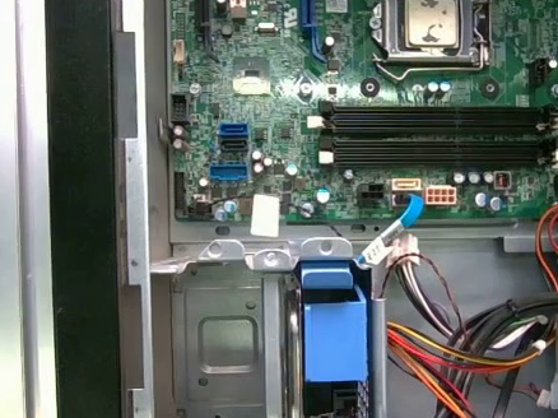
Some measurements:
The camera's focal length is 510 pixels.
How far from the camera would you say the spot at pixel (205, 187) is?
About 0.304 metres.
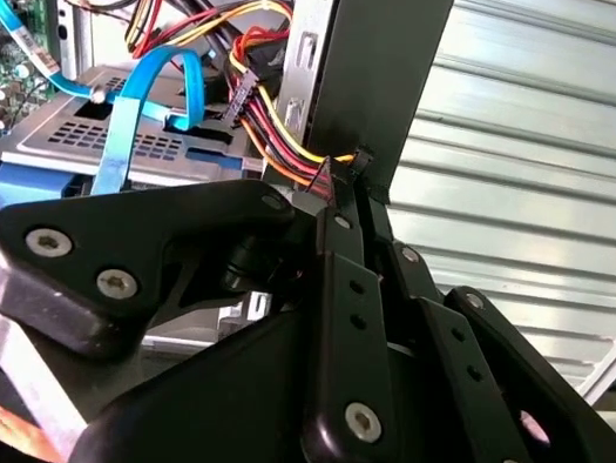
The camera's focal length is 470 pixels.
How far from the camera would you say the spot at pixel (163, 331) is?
About 0.237 metres.
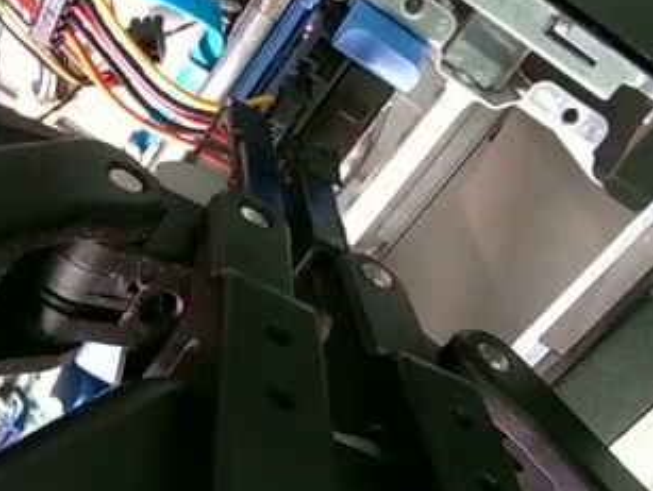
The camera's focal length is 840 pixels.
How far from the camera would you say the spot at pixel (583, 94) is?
About 0.161 metres.
